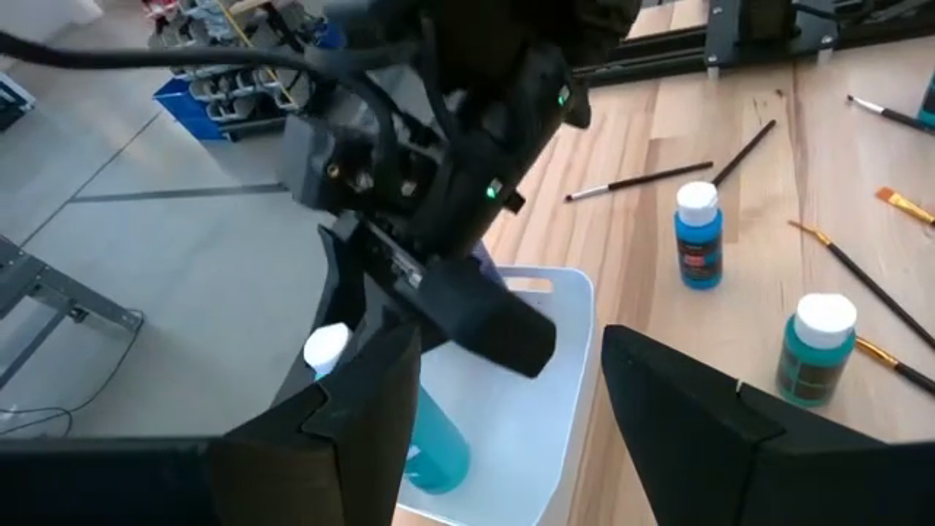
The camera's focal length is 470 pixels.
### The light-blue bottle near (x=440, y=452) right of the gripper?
No

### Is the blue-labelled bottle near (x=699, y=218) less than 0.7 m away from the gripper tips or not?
Yes

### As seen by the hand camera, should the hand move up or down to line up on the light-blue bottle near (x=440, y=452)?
down

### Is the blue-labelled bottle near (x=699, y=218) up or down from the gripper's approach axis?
down

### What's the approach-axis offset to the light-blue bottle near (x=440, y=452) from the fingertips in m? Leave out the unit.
0.181

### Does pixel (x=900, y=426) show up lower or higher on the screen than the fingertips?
Lower

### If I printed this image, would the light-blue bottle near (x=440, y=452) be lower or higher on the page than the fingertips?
Lower

